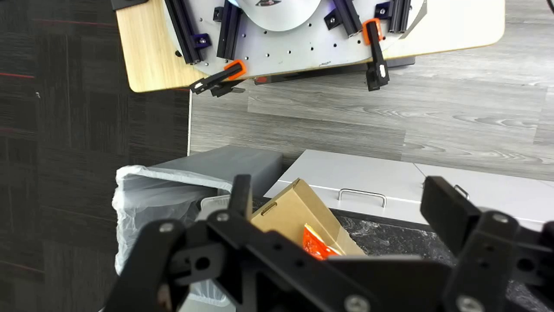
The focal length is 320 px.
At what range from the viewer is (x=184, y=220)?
3.832 feet

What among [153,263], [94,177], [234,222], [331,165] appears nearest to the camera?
[153,263]

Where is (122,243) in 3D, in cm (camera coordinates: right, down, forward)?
(-47.0, 26.2, 95.6)

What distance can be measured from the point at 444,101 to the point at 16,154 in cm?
237.0

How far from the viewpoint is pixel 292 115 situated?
4.935ft

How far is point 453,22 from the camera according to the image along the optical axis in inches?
19.97

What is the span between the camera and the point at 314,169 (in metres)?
1.050

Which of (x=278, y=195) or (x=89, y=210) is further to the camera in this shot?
(x=89, y=210)

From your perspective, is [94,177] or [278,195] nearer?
[278,195]

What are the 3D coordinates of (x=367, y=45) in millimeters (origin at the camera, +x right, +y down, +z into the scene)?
(144, -182, 518)

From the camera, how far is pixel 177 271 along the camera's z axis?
0.107 m

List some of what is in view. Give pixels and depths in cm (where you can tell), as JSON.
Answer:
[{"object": "lined bin", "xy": [130, 173], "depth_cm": 90.5}, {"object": "clear plastic container", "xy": [216, 201]}]

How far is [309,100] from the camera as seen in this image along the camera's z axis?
1475 millimetres

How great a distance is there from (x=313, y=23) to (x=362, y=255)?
0.431 metres

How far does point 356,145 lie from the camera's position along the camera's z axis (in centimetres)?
145.9

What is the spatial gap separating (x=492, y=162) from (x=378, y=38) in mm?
1146

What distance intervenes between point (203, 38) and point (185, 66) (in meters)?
0.076

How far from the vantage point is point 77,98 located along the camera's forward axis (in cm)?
175.6
